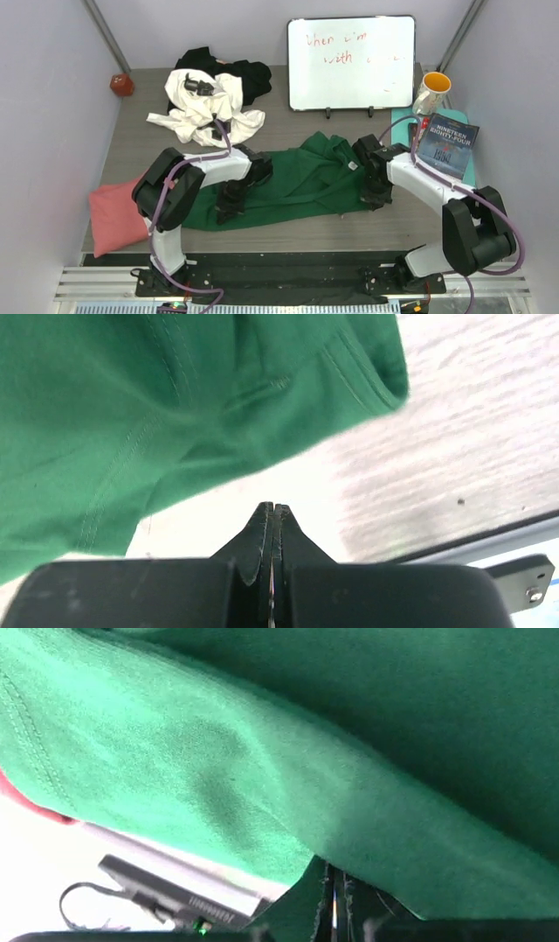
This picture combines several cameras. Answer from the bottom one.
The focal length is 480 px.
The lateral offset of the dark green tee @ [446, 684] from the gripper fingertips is 0.9 inches right.
